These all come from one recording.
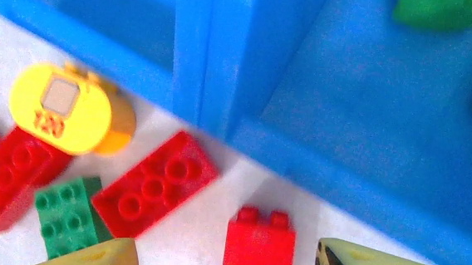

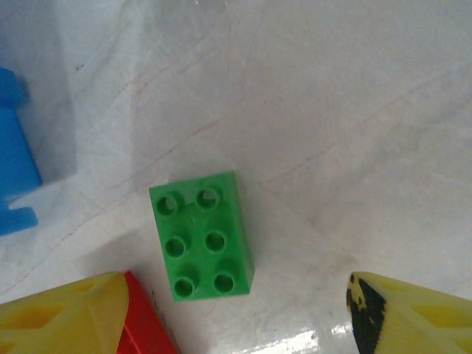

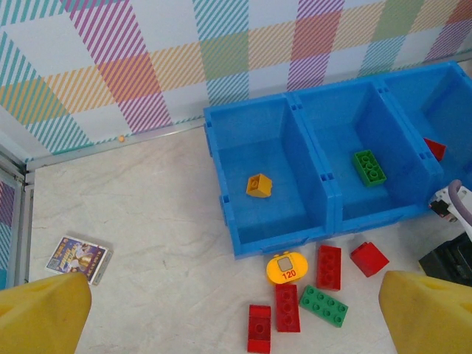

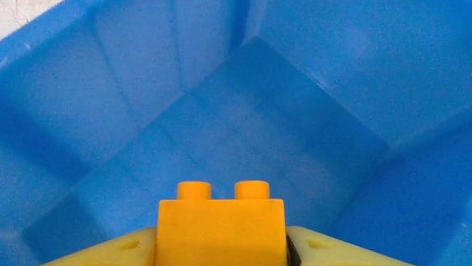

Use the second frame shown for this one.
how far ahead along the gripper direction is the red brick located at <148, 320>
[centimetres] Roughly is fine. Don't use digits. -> Two centimetres.
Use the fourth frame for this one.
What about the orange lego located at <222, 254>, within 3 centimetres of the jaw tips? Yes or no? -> Yes.
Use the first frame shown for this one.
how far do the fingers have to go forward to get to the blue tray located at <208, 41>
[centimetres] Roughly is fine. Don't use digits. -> Three centimetres.
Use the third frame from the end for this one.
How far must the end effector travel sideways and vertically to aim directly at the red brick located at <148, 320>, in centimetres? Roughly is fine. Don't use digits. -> Four centimetres to the left; four centimetres down.
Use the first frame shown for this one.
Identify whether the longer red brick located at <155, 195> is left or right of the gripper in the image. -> Left.
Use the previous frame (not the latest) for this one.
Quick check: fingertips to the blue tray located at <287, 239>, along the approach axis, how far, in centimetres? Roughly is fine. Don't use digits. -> Twenty-eight centimetres.
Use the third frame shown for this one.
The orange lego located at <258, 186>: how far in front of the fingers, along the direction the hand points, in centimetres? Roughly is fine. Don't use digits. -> Thirty-eight centimetres.
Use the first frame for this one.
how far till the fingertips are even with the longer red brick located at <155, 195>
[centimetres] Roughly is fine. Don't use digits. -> Seven centimetres.
